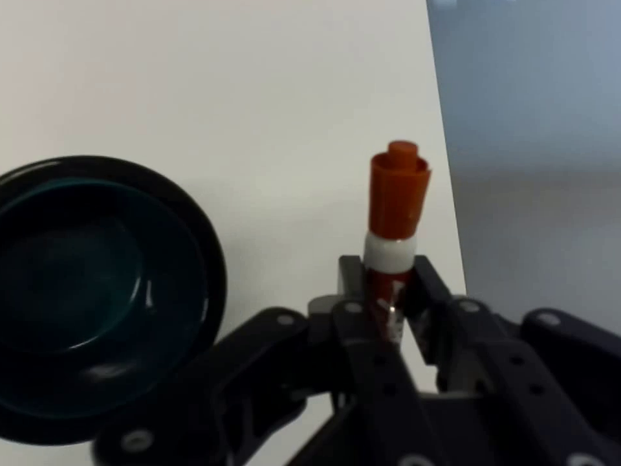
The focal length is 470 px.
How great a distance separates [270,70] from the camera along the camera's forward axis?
0.313m

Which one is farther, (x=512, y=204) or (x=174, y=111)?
(x=512, y=204)

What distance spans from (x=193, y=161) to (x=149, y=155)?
2.7 centimetres

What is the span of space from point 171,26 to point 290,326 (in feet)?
0.734

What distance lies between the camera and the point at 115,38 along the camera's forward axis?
0.254 metres

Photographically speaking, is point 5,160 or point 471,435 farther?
point 5,160

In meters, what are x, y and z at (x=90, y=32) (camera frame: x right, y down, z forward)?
(-0.115, -0.105, 0.246)

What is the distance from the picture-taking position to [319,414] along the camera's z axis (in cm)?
35.1

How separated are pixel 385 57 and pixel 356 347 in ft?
1.050

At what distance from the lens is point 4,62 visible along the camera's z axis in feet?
0.734

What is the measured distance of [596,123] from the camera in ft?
2.539

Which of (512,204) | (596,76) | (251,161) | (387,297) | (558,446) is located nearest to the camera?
(558,446)

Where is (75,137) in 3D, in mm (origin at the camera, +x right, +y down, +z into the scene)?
(-123, -50, 244)

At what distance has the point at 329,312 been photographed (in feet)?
0.419

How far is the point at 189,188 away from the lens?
28.3 centimetres

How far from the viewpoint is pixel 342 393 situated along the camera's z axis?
103mm

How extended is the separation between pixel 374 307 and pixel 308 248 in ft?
0.581

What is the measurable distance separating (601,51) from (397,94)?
52.3cm

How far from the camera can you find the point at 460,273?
0.442m

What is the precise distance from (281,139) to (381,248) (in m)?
0.183

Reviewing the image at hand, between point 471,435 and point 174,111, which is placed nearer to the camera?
point 471,435

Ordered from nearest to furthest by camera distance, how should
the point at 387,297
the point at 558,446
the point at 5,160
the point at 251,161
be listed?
1. the point at 558,446
2. the point at 387,297
3. the point at 5,160
4. the point at 251,161

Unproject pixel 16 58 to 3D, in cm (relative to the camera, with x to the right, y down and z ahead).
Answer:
(-14.3, -8.5, 22.7)
